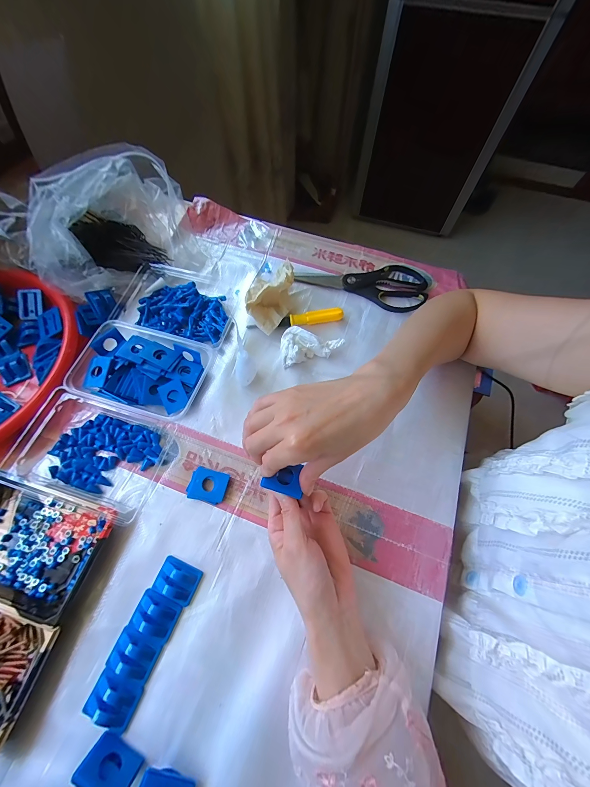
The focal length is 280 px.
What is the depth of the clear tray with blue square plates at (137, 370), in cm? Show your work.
Edge pixels: (81, 353), (200, 386)
Actual span ≈ 16.6 cm
Span in the image = √((200 - 81)² + (386 - 353)²) = 123 px
Distance from the camera = focal length · actual span / span in the image = 280 · 16.6 / 123 = 37.8 cm
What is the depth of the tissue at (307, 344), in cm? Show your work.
Edge pixels: (280, 355), (343, 339)
Actual span ≈ 9.3 cm
Span in the image = √((343 - 280)² + (355 - 339)²) = 65 px
Distance from the camera = focal length · actual span / span in the image = 280 · 9.3 / 65 = 40.1 cm
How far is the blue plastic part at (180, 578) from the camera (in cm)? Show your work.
Edge pixels: (159, 571), (196, 590)
Actual span ≈ 4.4 cm
Span in the image = √((196 - 159)² + (590 - 571)²) = 42 px
Distance from the camera = focal length · actual span / span in the image = 280 · 4.4 / 42 = 29.3 cm
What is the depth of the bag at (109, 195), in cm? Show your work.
Edge pixels: (27, 251), (184, 201)
Actual span ≈ 25.3 cm
Span in the image = √((184 - 27)² + (251 - 201)²) = 165 px
Distance from the camera = focal length · actual span / span in the image = 280 · 25.3 / 165 = 42.9 cm
